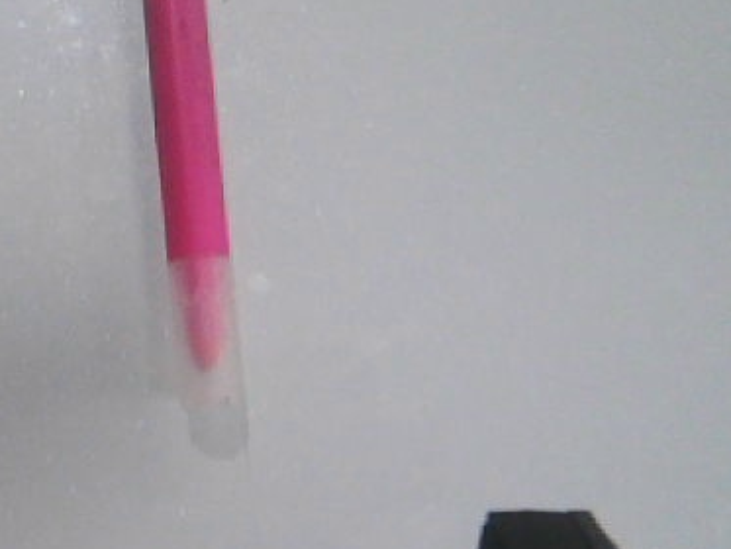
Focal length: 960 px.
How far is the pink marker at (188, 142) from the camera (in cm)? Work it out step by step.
True span ≈ 1.5 cm
Edge pixels: (157, 146), (217, 140)
Span in pixels = √((217 − 157)² + (146 − 140)²) = 60 px
Distance from the camera = focal length × true span ÷ span in pixels = 960 × 1.5 ÷ 60 = 24.0 cm
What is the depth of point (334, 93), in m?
0.249
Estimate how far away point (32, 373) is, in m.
0.242
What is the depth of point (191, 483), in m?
0.241
